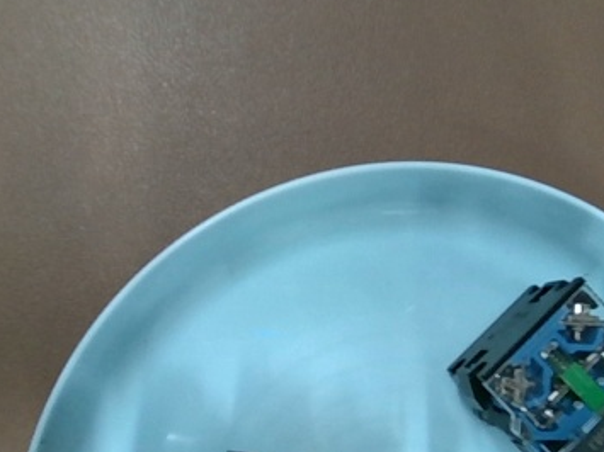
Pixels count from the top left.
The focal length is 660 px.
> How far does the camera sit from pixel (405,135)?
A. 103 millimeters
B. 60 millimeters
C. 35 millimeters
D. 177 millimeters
D.
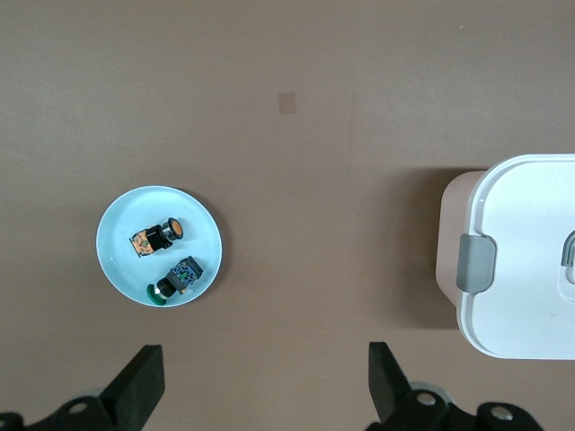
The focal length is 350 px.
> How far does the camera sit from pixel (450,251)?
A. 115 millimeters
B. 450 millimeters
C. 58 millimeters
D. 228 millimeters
B.
